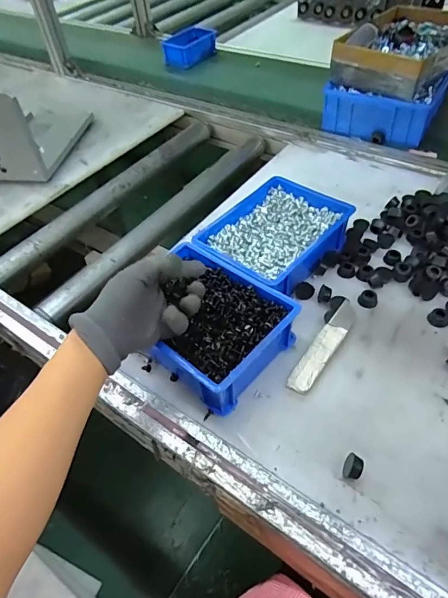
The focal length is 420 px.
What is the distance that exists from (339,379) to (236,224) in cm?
26.0

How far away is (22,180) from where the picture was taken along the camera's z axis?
32.06 inches

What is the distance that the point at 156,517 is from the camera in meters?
1.06

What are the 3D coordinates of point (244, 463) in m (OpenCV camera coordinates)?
(0.021, 0.167, 0.424)

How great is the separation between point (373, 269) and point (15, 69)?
50.21 inches

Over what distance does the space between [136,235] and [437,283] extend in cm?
46.7

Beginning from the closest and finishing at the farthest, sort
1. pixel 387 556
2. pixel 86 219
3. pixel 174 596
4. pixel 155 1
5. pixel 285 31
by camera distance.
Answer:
pixel 387 556 → pixel 86 219 → pixel 174 596 → pixel 285 31 → pixel 155 1

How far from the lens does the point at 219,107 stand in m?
0.97

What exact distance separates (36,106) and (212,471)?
1063mm

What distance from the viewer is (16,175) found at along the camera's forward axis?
809 mm

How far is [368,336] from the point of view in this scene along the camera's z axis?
0.52 m

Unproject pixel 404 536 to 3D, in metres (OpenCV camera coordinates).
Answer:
(0.162, 0.212, 0.373)

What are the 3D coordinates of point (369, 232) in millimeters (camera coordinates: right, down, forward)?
(218, -99, 625)

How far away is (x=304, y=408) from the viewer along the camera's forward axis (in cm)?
46.3

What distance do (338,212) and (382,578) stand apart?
1.433 ft

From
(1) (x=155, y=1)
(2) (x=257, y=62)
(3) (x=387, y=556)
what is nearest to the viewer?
(3) (x=387, y=556)

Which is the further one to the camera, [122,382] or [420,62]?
[420,62]

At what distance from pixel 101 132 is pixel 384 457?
859mm

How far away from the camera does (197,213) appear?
773 millimetres

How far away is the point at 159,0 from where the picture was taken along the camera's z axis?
1.73 metres

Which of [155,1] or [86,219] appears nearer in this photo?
[86,219]

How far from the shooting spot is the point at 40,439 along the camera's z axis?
0.35 metres

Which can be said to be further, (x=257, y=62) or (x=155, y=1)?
(x=155, y=1)
